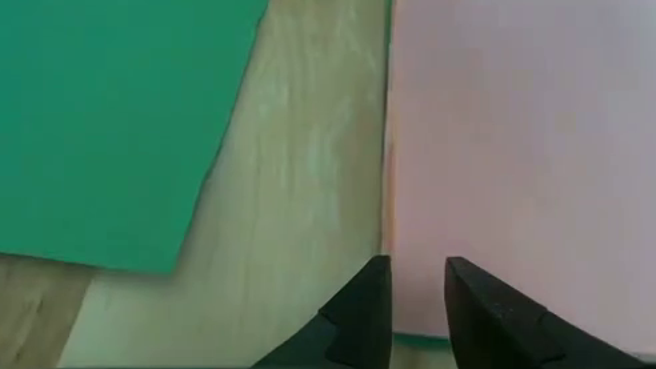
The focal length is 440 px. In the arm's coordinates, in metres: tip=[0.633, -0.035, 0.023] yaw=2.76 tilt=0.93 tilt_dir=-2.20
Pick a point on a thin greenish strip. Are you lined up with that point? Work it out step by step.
Thin greenish strip: pixel (416, 343)
Where the gripper would land if it went straight down: (400, 300)
Offset right in the picture ≈ 0.005 m
Offset up in the picture ≈ -0.011 m
Picture right, in the arm's axes = (cos(yaw), sin(yaw)) = (cos(2.76), sin(2.76)) = (-0.928, 0.372)
Picture up, in the arm's axes = (-sin(yaw), cos(yaw)) = (-0.372, -0.928)
Move = offset right * picture right + offset up * picture up = 0.005 * (-0.928, 0.372) + (-0.011) * (-0.372, -0.928) = (-0.001, 0.012) m
Goal = tip + move = (0.633, -0.035) + (-0.001, 0.012) = (0.632, -0.023) m
Length of the move = sqrt((-0.001)^2 + 0.012^2) = 0.012 m
Lined up (within 0.02 m)? 0.012 < 0.02, so yes
